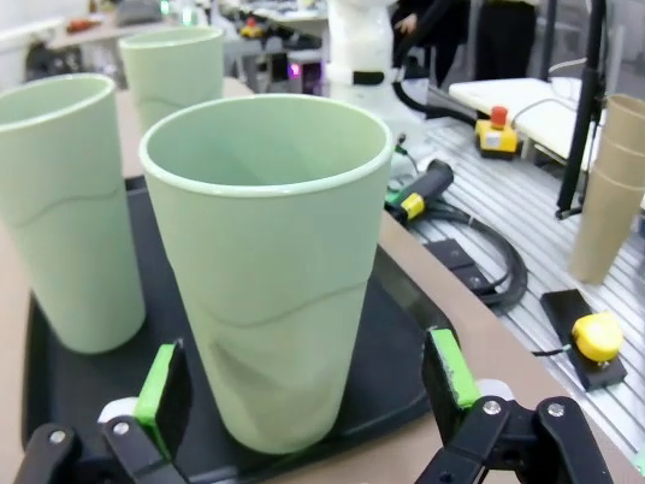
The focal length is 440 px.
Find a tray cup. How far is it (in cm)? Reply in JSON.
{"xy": [173, 65], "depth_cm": 31.8}
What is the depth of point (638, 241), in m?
0.556
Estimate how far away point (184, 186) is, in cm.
11.7
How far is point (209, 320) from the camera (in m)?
0.148
